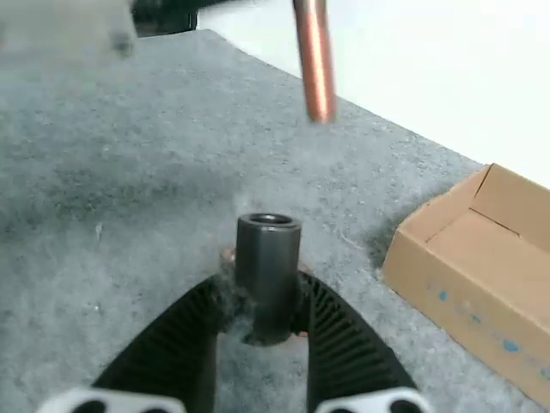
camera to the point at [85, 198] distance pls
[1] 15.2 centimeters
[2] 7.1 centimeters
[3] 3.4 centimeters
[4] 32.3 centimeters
[4] 32.3 centimeters
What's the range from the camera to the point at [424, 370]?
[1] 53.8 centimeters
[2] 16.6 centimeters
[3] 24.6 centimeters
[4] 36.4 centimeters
[3] 24.6 centimeters
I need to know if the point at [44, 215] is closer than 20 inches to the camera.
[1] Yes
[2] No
[1] Yes
